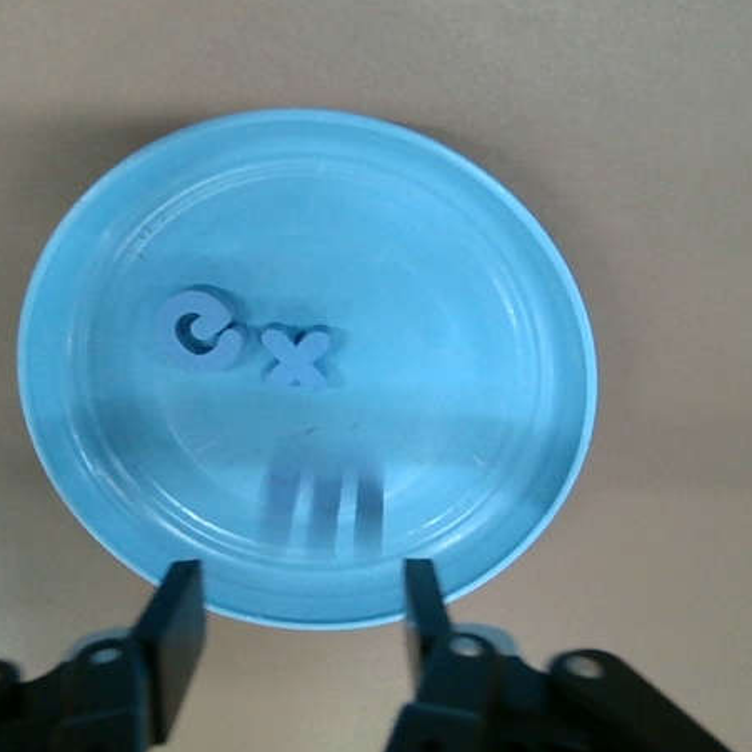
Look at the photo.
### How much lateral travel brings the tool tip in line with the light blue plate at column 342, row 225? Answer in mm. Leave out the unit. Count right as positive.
11

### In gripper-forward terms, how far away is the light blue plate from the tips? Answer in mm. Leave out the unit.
63

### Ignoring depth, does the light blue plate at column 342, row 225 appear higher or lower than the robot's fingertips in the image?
higher

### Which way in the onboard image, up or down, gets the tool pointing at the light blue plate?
up

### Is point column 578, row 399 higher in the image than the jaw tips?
yes

